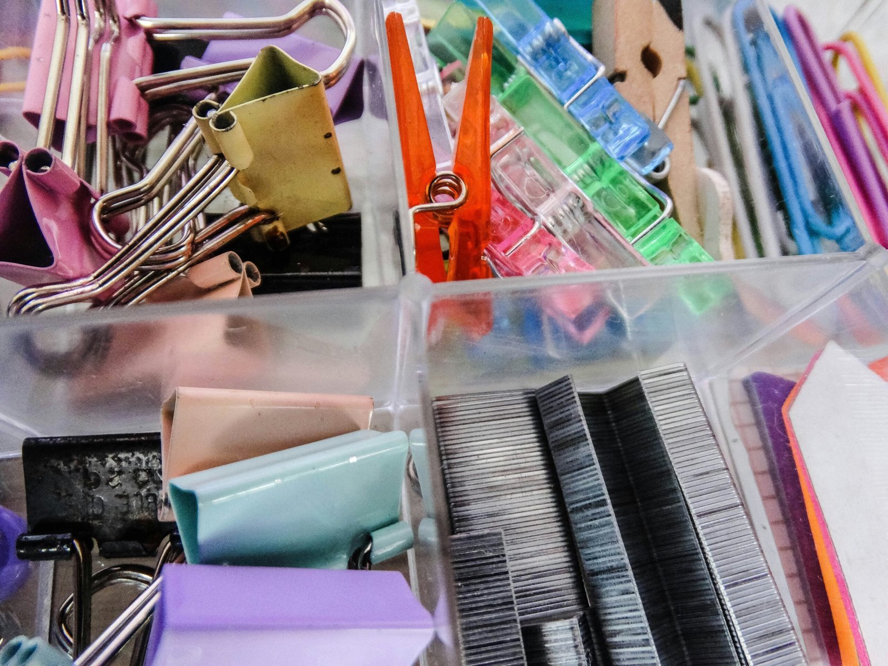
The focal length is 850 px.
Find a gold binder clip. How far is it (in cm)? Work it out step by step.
Pixel: (282, 142)
Endpoints: (253, 62), (310, 222)
Apparent span = sqrt((310 - 253)^2 + (222 - 62)^2) = 170 px
True span: about 1.8 cm
Depth = focal length * true span / apparent span = 850 * 1.8 / 170 = 9.0 cm
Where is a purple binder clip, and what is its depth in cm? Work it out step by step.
Pixel: (298, 51)
Endpoints: (186, 56), (361, 86)
Apparent span = sqrt((361 - 186)^2 + (86 - 56)^2) = 178 px
True span: about 2.3 cm
Depth = focal length * true span / apparent span = 850 * 2.3 / 178 = 11.0 cm
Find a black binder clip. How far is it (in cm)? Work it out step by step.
Pixel: (92, 510)
Endpoints: (75, 656), (101, 436)
Apparent span = sqrt((101 - 75)^2 + (656 - 436)^2) = 222 px
True span: about 2.3 cm
Depth = focal length * true span / apparent span = 850 * 2.3 / 222 = 8.8 cm
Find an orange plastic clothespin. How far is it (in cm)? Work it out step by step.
Pixel: (465, 161)
Endpoints: (399, 14), (457, 278)
Apparent span = sqrt((457 - 399)^2 + (278 - 14)^2) = 270 px
True span: about 3.2 cm
Depth = focal length * true span / apparent span = 850 * 3.2 / 270 = 10.1 cm
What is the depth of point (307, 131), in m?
0.09
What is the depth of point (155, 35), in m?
0.11
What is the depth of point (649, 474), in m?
0.09
